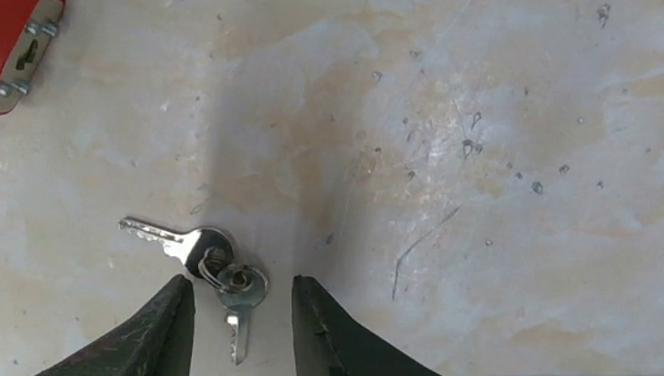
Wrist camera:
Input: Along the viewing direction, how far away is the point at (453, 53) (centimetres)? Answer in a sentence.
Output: The camera is separated from the point at (453, 53) by 13.7 cm.
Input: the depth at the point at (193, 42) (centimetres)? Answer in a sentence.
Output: The point at (193, 42) lies at roughly 13.3 cm from the camera.
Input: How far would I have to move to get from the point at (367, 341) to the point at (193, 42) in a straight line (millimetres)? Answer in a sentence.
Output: The straight-line distance between the point at (367, 341) and the point at (193, 42) is 83 mm.
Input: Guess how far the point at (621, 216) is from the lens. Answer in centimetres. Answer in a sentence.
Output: The point at (621, 216) appears at a camera distance of 15.1 cm.
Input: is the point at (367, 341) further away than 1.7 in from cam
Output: Yes
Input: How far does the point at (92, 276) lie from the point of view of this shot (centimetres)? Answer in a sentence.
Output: The z-distance from the camera to the point at (92, 276) is 14.9 cm.
